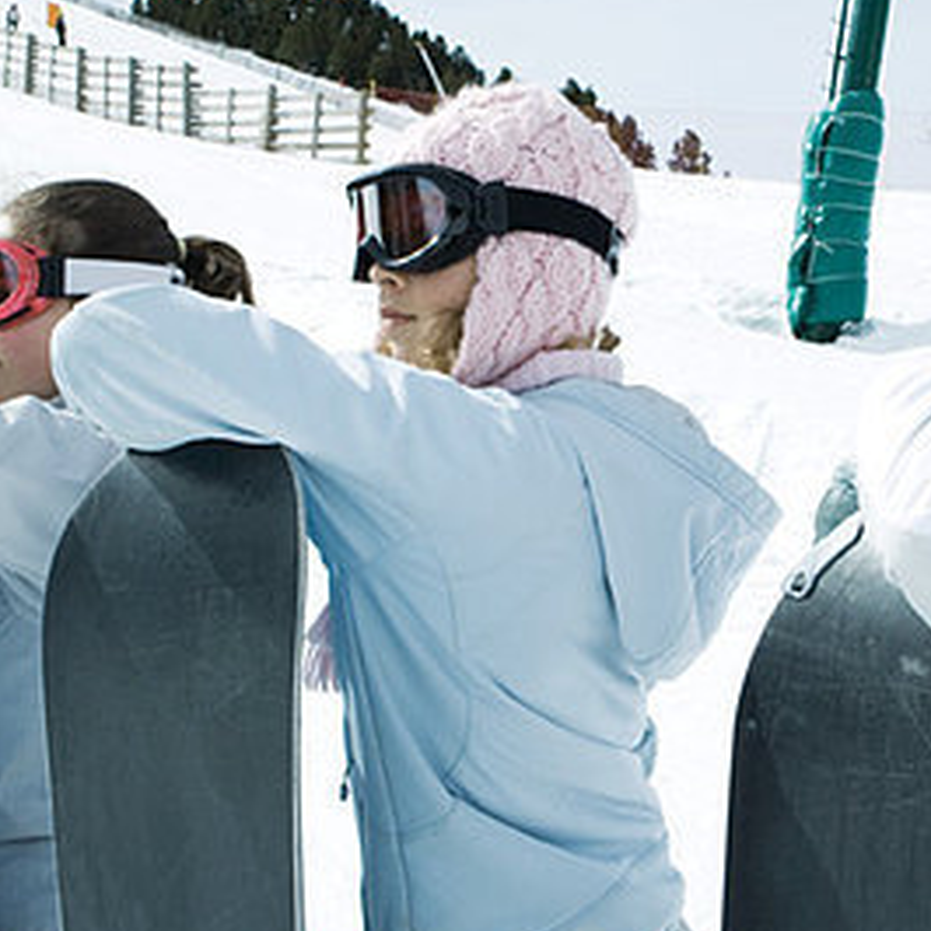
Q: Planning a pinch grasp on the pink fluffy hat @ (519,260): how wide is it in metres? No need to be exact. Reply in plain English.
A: The physical width of the pink fluffy hat @ (519,260) comes out to 0.2 meters.
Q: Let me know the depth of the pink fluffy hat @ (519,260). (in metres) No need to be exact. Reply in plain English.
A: As far as I can tell, the pink fluffy hat @ (519,260) is 1.3 meters from the camera.
